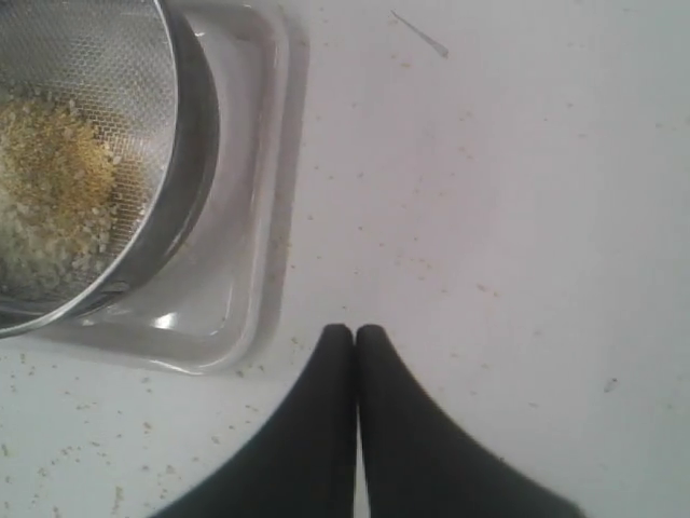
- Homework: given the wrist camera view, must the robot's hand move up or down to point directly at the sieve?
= up
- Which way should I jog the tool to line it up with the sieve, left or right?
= left
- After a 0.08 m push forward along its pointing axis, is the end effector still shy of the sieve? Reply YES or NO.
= YES
